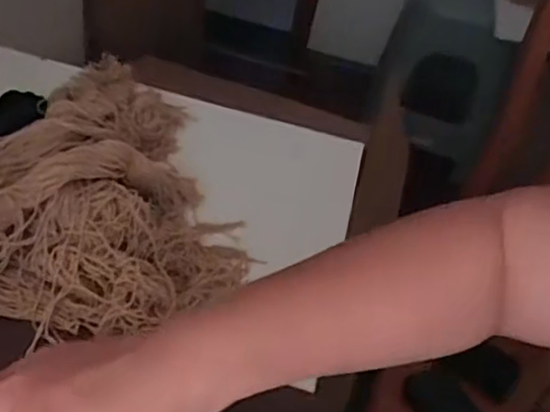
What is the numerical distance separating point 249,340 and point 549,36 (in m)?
0.93

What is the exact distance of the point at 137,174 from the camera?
1.929 ft

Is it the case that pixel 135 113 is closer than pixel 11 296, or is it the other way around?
pixel 11 296

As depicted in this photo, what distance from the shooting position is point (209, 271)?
1.865 feet

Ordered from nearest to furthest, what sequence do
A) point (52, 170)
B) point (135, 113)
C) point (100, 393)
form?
1. point (100, 393)
2. point (52, 170)
3. point (135, 113)

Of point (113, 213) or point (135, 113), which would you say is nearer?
point (113, 213)

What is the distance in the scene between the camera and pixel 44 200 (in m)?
0.52

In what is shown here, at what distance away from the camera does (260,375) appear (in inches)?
12.14

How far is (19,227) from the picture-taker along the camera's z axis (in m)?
0.52

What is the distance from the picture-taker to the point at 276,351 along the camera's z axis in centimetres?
31.1

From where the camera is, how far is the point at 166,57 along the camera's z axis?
115.4 cm

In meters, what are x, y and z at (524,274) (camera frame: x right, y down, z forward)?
(0.127, 0.035, 0.343)

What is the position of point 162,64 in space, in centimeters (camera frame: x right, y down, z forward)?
(-20.8, -26.2, 116.3)

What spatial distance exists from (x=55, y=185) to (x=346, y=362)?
29.8 centimetres

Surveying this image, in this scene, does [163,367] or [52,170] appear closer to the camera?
[163,367]

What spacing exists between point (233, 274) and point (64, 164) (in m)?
0.18

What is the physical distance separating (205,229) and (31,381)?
35.0cm

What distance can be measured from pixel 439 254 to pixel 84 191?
0.32 metres

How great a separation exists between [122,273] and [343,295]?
237mm

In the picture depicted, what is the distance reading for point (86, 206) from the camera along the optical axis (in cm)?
52.3

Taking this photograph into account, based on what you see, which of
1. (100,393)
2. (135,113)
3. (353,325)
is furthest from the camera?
(135,113)

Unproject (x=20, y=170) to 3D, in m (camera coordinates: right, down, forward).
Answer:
(-0.225, -0.032, 0.547)

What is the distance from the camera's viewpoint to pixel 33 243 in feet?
1.72
